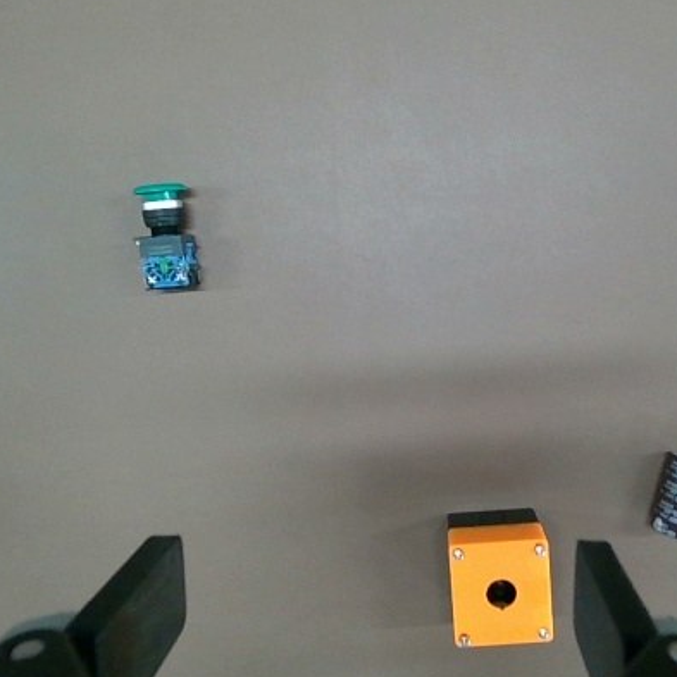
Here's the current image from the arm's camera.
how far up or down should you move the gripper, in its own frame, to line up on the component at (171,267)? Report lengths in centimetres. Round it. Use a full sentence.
For the arm to point straight at the component at (171,267), its up/down shift in the tool frame is 6cm up.
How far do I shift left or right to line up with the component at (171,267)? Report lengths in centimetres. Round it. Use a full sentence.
The left/right gap between the gripper fingers and the component at (171,267) measures 18cm left.
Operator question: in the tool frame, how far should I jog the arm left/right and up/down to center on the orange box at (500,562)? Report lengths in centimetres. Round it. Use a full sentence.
The alignment correction needed for the orange box at (500,562) in the gripper's frame is 6cm right and 16cm down.
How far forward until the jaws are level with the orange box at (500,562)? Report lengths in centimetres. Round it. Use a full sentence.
Ignoring sideways offset, the orange box at (500,562) is ahead of the fingertips along the approach axis by 30cm.
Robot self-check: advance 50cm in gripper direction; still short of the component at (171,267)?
No.
